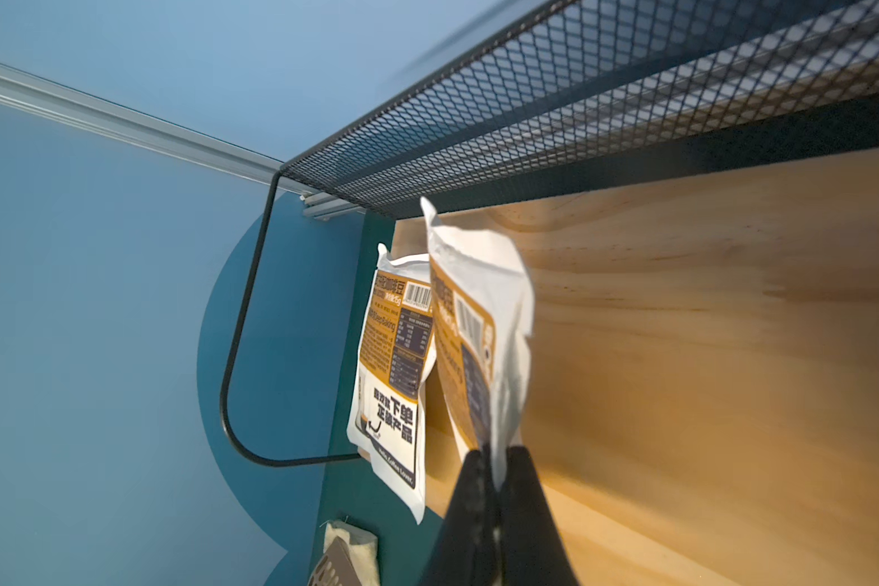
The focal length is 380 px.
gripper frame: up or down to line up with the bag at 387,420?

down

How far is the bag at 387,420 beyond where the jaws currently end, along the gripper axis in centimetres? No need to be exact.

roughly 8cm

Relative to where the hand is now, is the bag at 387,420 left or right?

left

